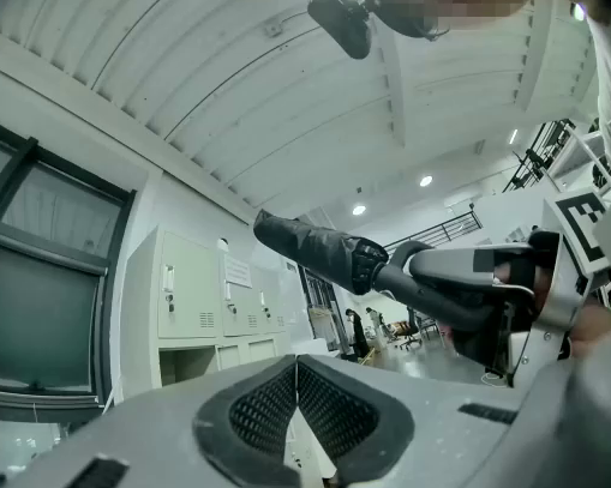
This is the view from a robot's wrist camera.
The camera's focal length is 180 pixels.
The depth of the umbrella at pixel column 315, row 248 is 223 millimetres.
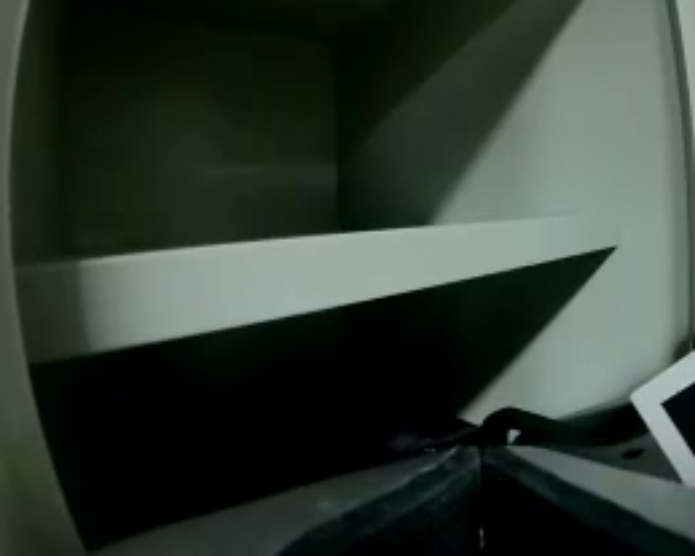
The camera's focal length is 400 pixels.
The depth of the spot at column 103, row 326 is 90 millimetres.
